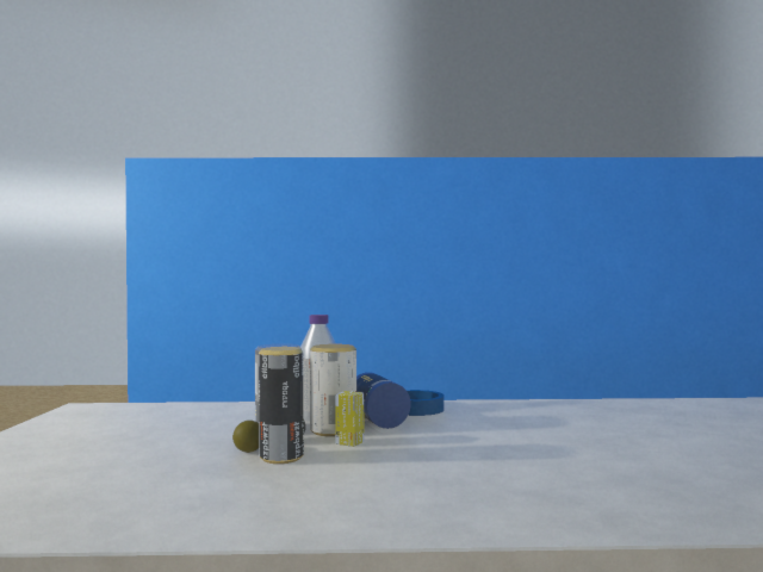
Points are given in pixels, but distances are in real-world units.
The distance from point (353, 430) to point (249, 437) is 132 mm.
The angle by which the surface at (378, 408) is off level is 90°.
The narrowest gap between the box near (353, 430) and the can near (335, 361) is 16 mm.
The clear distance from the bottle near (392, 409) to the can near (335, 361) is 14 mm.
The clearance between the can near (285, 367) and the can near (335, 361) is 80 mm.
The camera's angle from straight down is 89°.
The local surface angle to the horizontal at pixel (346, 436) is 90°.
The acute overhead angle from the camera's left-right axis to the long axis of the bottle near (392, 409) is 71°.
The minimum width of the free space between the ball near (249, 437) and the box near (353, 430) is 92 mm.
